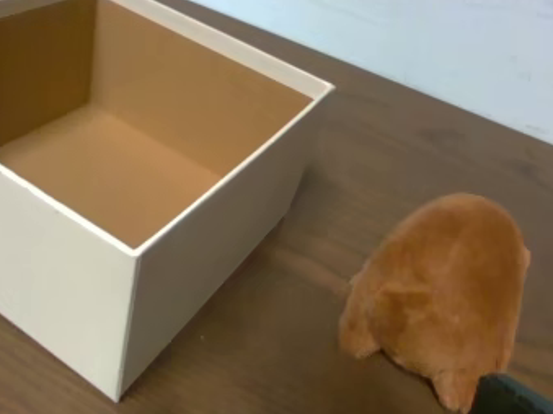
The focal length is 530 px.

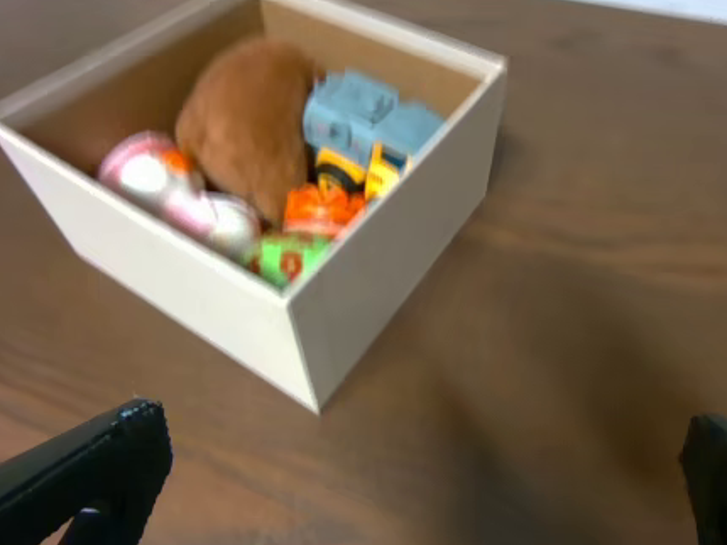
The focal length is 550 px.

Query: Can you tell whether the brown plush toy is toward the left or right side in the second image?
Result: Left
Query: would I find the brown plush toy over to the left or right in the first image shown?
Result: Right
